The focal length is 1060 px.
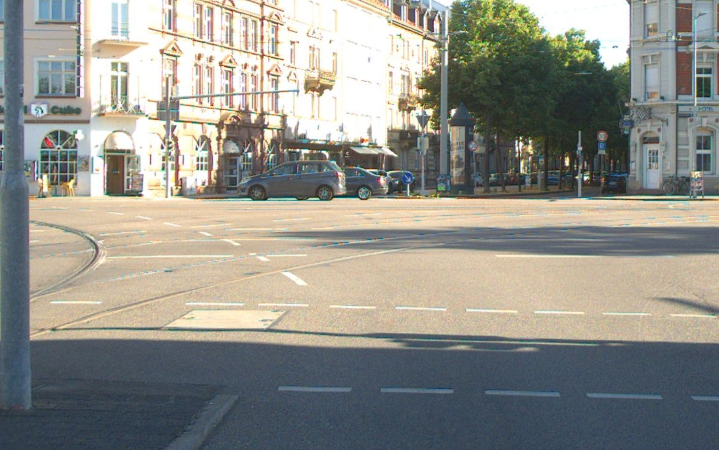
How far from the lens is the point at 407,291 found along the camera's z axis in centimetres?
1213

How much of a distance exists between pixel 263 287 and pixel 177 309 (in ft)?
6.29

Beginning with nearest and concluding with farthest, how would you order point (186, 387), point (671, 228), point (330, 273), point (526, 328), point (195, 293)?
point (186, 387) < point (526, 328) < point (195, 293) < point (330, 273) < point (671, 228)

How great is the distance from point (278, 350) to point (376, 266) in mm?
6565

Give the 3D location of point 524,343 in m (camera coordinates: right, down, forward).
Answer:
(1.38, 0.94, 8.88)

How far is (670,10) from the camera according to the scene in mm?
56089

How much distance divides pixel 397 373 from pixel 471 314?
9.67 feet

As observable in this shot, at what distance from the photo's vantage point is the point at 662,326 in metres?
9.76

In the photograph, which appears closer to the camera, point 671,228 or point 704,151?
point 671,228

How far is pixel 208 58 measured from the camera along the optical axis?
6676 cm

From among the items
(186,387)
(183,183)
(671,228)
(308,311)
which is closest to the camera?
(186,387)

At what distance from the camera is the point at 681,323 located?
9952mm

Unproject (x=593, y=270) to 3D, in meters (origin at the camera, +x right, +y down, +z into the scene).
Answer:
(3.25, 0.60, 14.57)

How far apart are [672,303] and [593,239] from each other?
8.54m

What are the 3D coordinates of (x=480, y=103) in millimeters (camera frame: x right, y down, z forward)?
(7996, -7641, 69771)

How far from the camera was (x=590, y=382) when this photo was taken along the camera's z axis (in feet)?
24.3

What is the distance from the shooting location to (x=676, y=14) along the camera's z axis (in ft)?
184

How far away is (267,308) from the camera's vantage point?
34.9 feet

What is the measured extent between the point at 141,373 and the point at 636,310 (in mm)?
5608

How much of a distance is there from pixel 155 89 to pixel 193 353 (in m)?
54.3

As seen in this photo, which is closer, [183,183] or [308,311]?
[308,311]

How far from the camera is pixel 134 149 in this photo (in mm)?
58925
